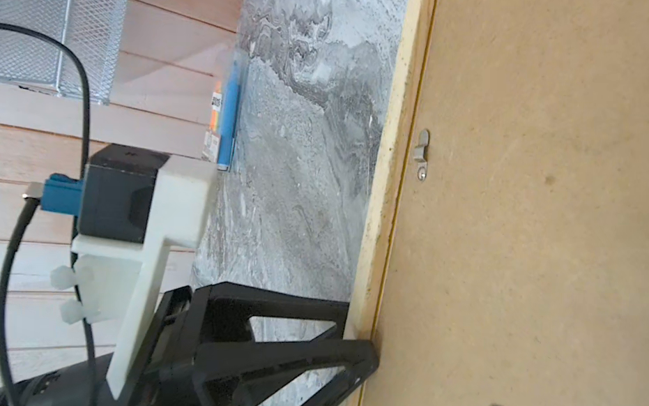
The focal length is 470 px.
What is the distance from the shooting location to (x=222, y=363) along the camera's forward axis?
208mm

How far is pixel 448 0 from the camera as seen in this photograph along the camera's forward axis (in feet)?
0.70

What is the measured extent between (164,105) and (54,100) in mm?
127

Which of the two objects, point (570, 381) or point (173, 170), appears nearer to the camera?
point (570, 381)

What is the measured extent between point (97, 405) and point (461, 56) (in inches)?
8.27

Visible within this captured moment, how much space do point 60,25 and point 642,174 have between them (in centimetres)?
59.6

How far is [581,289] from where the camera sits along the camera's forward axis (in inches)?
5.41

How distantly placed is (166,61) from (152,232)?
1.842 ft

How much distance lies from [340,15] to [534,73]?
0.22 m

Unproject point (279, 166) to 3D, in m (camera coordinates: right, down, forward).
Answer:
(-0.036, -0.032, 0.429)

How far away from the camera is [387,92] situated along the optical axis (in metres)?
0.27

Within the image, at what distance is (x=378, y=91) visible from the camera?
285mm

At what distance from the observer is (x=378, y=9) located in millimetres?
296

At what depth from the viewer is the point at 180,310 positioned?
10.50 inches

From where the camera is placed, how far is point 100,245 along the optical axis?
210 millimetres

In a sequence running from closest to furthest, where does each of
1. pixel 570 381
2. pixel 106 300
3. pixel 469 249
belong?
pixel 570 381 → pixel 469 249 → pixel 106 300

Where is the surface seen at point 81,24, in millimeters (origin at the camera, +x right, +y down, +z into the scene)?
(-260, -188, 563)

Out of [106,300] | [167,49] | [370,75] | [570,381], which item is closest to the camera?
[570,381]

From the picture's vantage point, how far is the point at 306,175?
0.37m

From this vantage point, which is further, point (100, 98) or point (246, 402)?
point (100, 98)

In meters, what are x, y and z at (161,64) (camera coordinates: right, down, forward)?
(-0.222, -0.187, 0.705)

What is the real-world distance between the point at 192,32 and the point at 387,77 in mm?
510

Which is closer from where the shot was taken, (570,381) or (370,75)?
(570,381)
